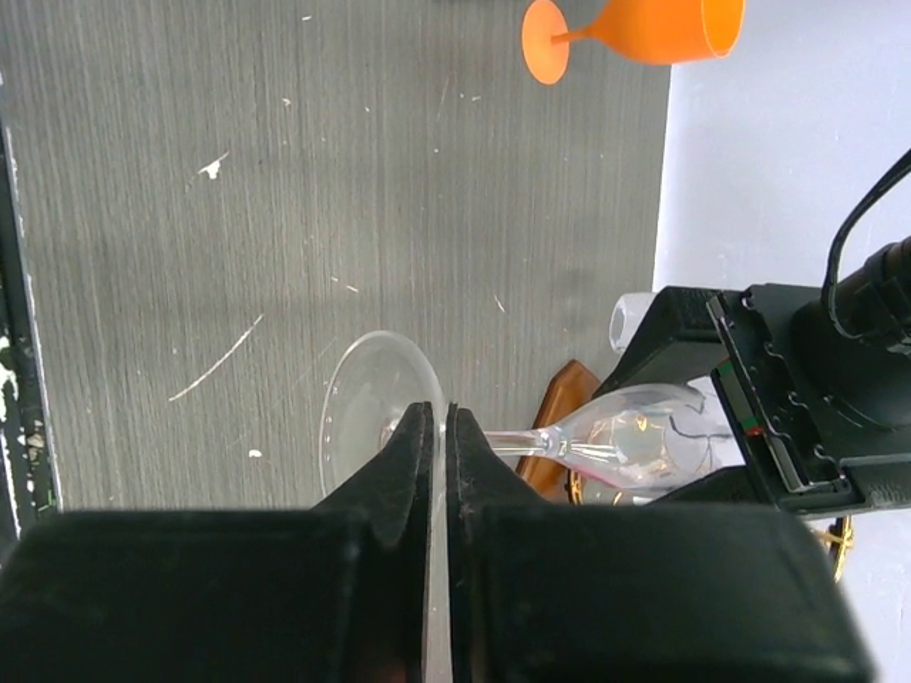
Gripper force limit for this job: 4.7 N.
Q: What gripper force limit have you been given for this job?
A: 4.7 N
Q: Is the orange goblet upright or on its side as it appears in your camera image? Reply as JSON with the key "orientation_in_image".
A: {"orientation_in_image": "on its side"}
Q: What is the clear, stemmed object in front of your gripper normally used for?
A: Drinking, such as wine
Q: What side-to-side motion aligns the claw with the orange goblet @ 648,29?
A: Right 15.9 cm
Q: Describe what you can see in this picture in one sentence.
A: A wrist camera looks past dark gripper fingers at a clear stemmed glass, with another black gripper on the right, an orange goblet near the top and a scratched grey surface behind them.
